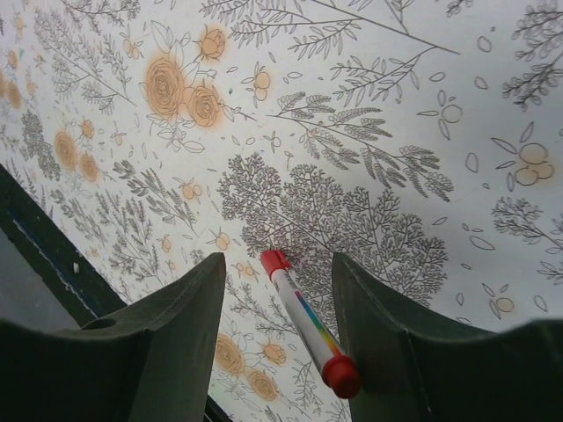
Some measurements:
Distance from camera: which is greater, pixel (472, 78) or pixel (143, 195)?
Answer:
pixel (143, 195)
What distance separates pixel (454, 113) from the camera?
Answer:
around 15.5 cm
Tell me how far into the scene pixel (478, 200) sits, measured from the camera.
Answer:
around 15.9 cm
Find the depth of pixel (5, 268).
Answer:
around 55.8 cm
